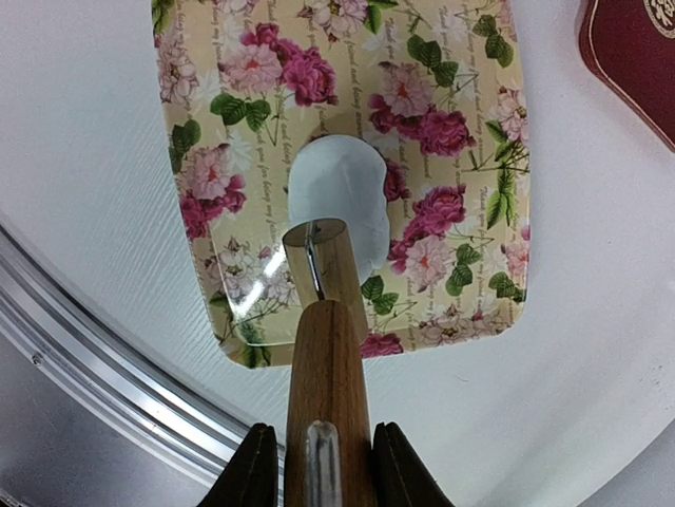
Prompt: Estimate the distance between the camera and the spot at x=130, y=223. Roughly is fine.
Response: Approximately 9 inches

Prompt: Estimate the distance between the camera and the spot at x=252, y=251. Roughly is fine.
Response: Approximately 9 inches

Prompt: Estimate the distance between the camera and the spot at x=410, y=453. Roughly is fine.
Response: Approximately 3 inches

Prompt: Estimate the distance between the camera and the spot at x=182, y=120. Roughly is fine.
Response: Approximately 8 inches

